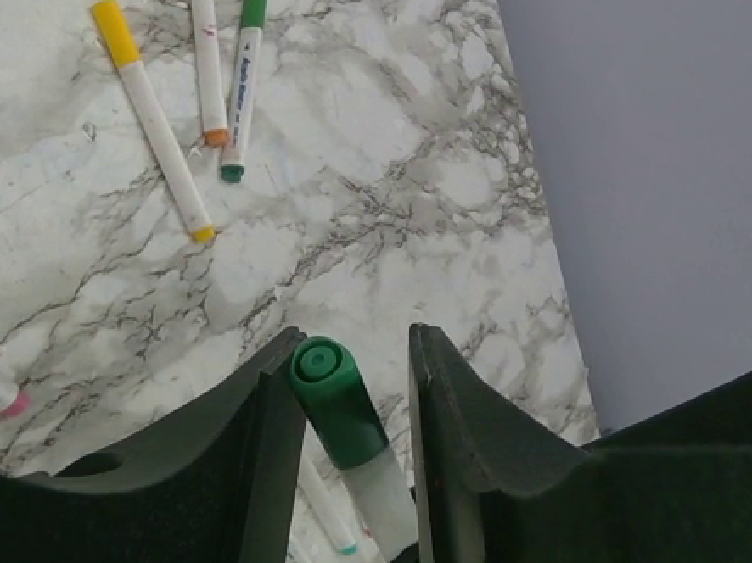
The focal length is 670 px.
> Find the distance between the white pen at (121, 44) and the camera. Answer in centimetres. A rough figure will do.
Estimated at 31 cm.
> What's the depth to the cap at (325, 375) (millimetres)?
The camera is 124 mm from the cap at (325, 375).
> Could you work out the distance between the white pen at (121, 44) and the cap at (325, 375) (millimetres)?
It comes to 253 mm.
